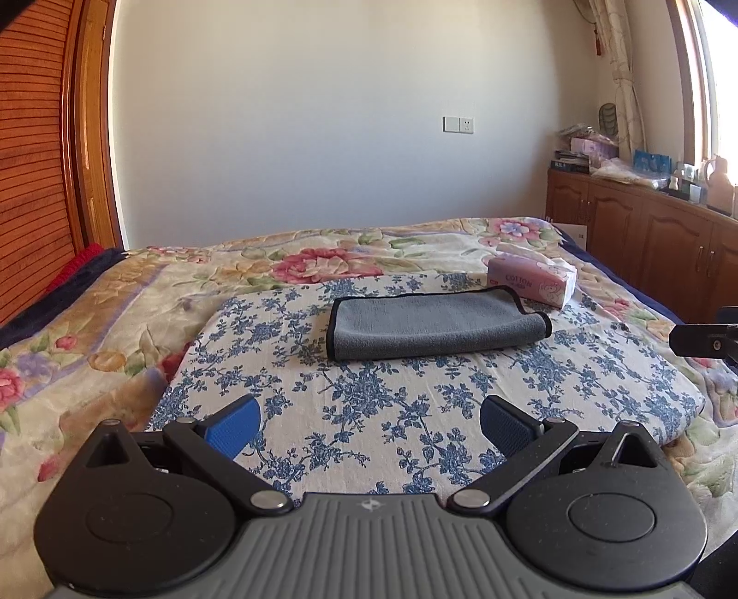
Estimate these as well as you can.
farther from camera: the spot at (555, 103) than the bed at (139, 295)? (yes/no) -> yes
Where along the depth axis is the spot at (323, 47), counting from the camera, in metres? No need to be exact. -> It's about 1.31 metres away.
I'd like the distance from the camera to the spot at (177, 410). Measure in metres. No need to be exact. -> The camera is 0.33 metres from the spot at (177, 410).
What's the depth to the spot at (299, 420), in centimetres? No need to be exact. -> Somewhere near 32 centimetres.
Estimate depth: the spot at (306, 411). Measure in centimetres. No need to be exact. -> I'd estimate 33 centimetres.
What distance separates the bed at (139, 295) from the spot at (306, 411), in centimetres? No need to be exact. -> ~55 centimetres
